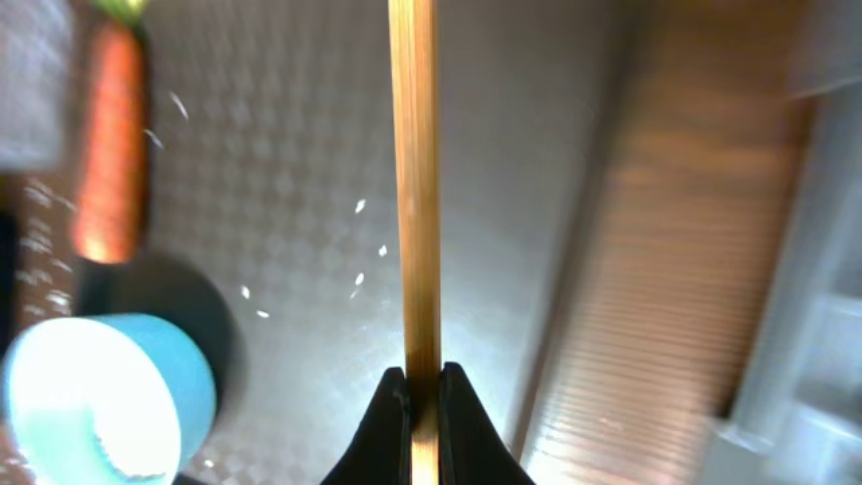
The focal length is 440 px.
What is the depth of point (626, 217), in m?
0.211
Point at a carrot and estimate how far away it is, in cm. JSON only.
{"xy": [109, 220], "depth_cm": 25.1}
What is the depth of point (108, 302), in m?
0.288
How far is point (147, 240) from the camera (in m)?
0.275
